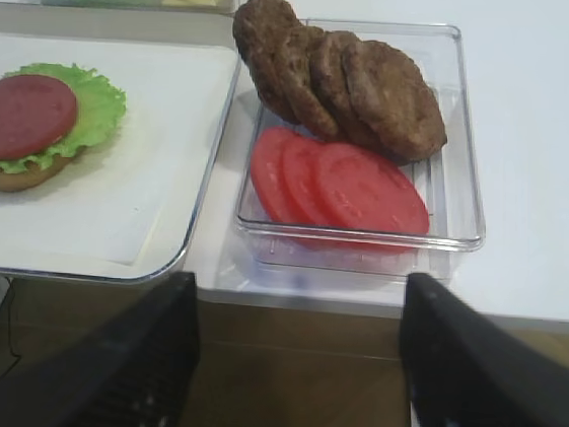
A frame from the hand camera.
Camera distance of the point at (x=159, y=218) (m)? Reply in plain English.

The camera sees the point at (x=159, y=218) at a depth of 0.327 m.

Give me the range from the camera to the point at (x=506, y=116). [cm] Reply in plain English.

The range from the camera to the point at (x=506, y=116) is 37.5 cm.

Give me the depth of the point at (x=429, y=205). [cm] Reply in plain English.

Seen from the camera, the point at (x=429, y=205) lies at a depth of 32.7 cm.

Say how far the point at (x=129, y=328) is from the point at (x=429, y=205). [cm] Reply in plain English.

Measured point to point, the point at (x=129, y=328) and the point at (x=429, y=205) are 26.7 cm apart.

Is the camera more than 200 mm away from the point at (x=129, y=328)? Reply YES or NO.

NO

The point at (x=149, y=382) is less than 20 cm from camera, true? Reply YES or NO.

YES

